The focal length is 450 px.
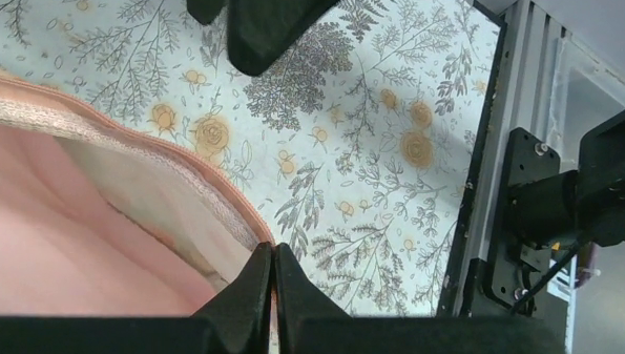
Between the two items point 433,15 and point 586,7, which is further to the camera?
point 586,7

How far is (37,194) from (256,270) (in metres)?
0.210

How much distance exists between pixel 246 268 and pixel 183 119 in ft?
0.830

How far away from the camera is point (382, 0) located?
49.3cm

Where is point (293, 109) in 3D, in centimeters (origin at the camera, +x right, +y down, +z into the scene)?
(-1.7, -5.8, 39.6)

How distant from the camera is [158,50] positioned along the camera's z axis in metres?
0.354

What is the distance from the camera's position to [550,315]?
451 mm

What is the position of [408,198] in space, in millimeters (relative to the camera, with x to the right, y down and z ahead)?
(87, 20, 424)

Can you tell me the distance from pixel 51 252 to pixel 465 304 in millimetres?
342

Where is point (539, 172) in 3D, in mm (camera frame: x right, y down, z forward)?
(245, -4, 505)

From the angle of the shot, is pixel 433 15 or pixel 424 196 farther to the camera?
pixel 433 15

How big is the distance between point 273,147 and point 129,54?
0.134 metres

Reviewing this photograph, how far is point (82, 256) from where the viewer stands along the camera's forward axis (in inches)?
10.29

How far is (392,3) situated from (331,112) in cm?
16.9

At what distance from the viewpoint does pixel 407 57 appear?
1.582 ft

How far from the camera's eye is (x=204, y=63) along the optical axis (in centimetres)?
36.9

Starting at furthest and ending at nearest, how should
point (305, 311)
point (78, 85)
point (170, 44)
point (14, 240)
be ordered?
point (170, 44)
point (78, 85)
point (14, 240)
point (305, 311)

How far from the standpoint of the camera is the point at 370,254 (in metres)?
0.385

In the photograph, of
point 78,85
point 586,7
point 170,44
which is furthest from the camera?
point 586,7

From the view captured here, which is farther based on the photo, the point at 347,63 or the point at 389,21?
the point at 389,21

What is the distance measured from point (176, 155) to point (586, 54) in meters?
0.666

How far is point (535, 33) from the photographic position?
0.605m

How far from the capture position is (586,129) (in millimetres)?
585
